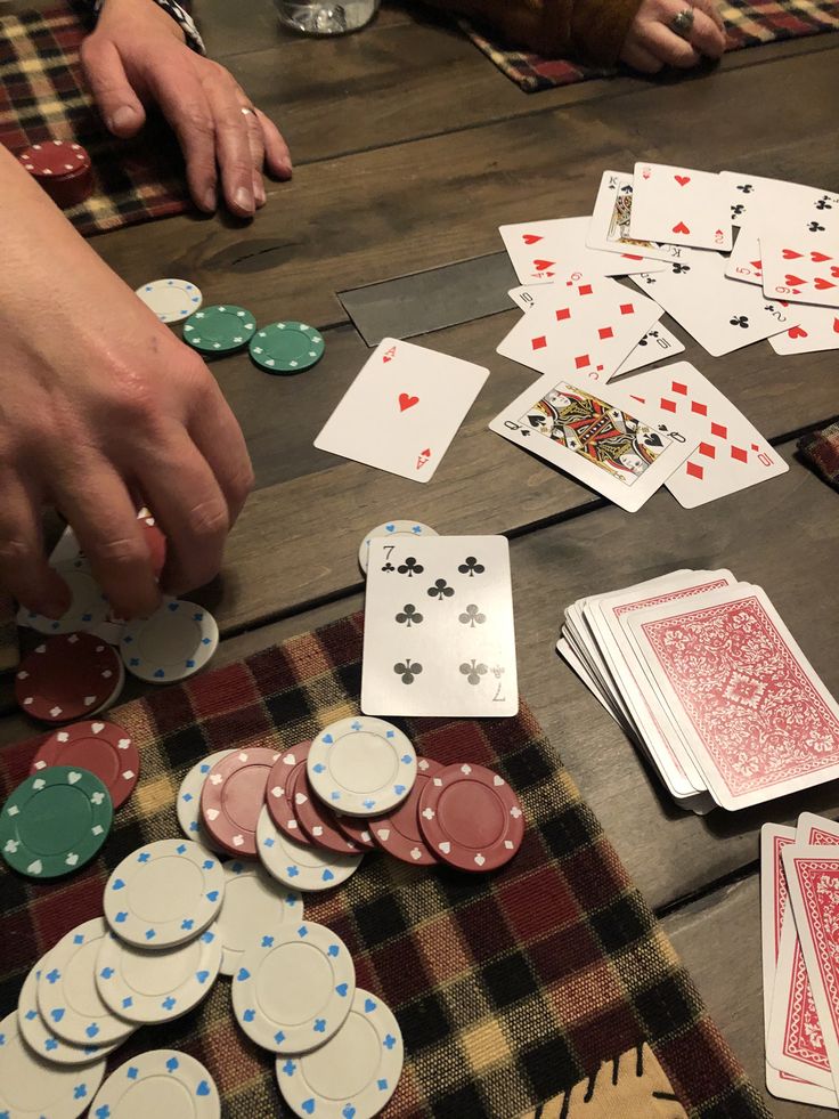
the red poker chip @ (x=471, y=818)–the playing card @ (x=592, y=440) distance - 0.203 m.
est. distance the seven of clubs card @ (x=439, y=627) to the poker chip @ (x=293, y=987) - 0.155 m.
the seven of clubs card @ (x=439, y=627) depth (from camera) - 0.466 m.
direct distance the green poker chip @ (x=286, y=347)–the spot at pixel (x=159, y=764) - 0.225 m.
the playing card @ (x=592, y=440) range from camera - 0.528 m.
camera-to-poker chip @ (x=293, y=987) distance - 0.371 m.
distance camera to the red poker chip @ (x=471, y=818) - 0.403 m.
